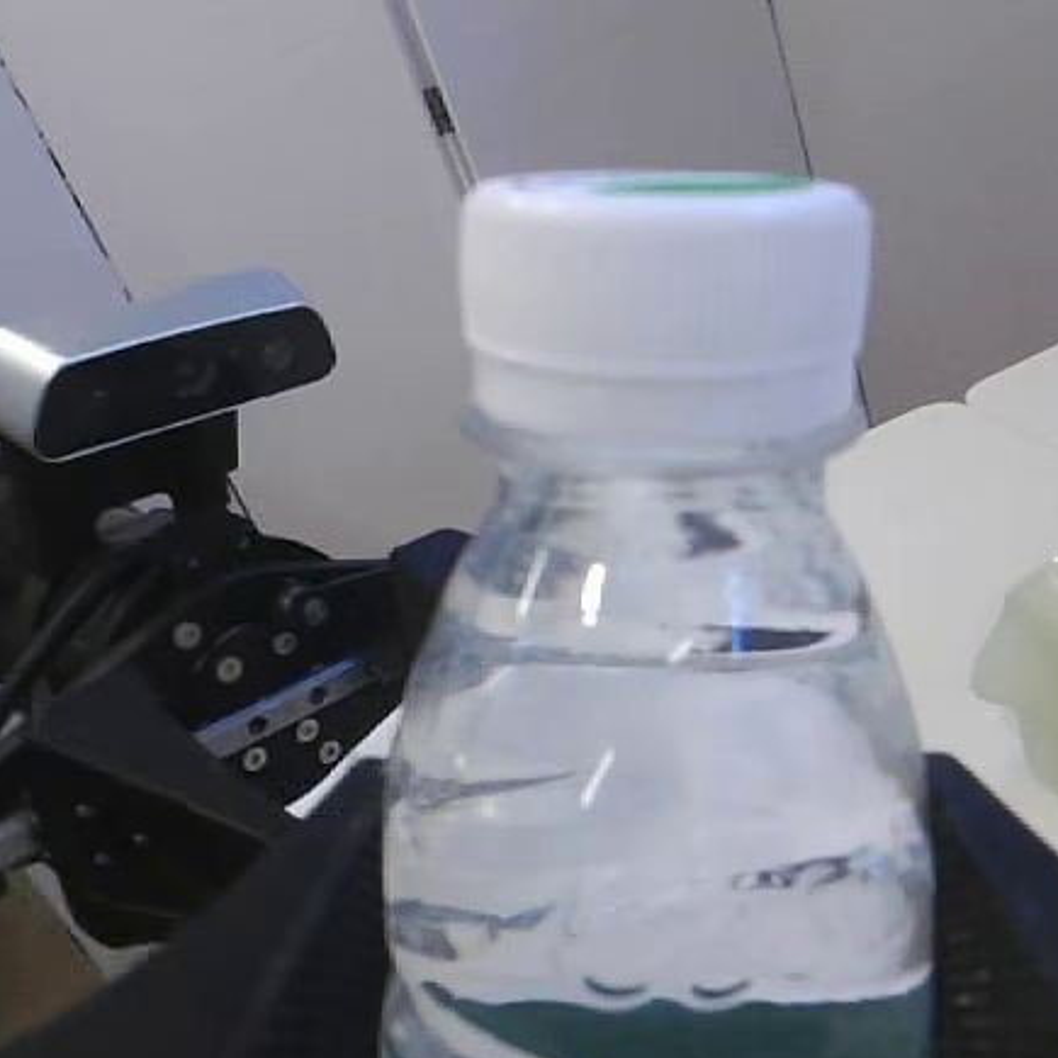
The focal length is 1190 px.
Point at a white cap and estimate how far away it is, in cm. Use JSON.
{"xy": [662, 310], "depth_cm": 8.5}
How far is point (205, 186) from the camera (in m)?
1.378
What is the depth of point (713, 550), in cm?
9.2
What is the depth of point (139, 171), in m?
1.356
